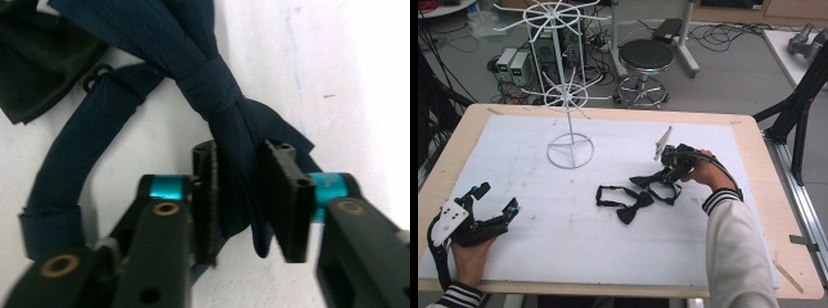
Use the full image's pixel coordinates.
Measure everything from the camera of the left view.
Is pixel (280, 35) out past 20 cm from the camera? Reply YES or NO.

NO

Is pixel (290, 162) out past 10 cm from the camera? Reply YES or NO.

NO

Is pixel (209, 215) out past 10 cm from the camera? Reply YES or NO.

NO

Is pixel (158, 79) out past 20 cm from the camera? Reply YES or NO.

NO

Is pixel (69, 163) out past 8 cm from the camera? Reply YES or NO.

YES

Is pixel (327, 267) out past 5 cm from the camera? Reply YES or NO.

YES

